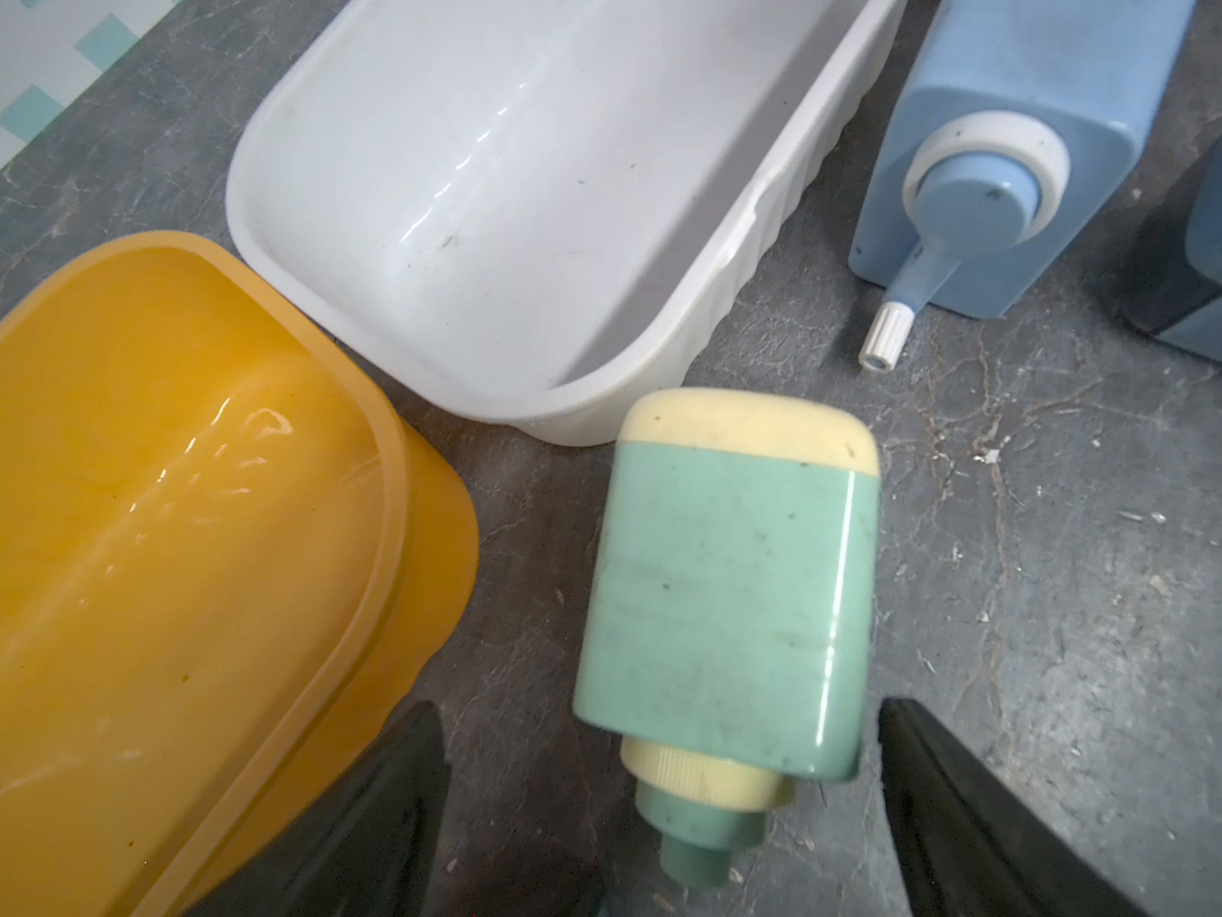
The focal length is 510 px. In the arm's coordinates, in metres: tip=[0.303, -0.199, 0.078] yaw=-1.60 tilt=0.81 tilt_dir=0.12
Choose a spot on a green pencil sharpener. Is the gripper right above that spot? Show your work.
Green pencil sharpener: pixel (730, 587)
Going straight down, the gripper lands at: (653, 734)
Error right in the image ≈ 0.015 m
Error up in the image ≈ 0.024 m
Image right, in the arm's axes = (cos(yaw), sin(yaw)) = (cos(-1.60), sin(-1.60)) = (-0.029, -1.000)
Image up, in the arm's axes = (-sin(yaw), cos(yaw)) = (1.000, -0.029)
Move = error right × image right + error up × image up = 0.015 × (-0.029, -1.000) + 0.024 × (1.000, -0.029) = (0.024, -0.016) m
Target = tip + move = (0.303, -0.199) + (0.024, -0.016) = (0.327, -0.215) m
Length of the move = √(0.024² + (-0.016)²) = 0.029 m
Lined up (within 0.02 m)? 0.029 ≥ 0.02, so no
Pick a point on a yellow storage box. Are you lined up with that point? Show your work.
Yellow storage box: pixel (399, 507)
Going straight down, the gripper lands at: (653, 734)
Error right in the image ≈ -0.061 m
Error up in the image ≈ 0.044 m
Image right, in the arm's axes = (cos(yaw), sin(yaw)) = (cos(-1.60), sin(-1.60)) = (-0.029, -1.000)
Image up, in the arm's axes = (-sin(yaw), cos(yaw)) = (1.000, -0.029)
Move = error right × image right + error up × image up = -0.061 × (-0.029, -1.000) + 0.044 × (1.000, -0.029) = (0.046, 0.060) m
Target = tip + move = (0.303, -0.199) + (0.046, 0.060) = (0.349, -0.139) m
Length of the move = √(0.046² + 0.060²) = 0.076 m
Lined up (within 0.02 m)? 0.076 ≥ 0.02, so no
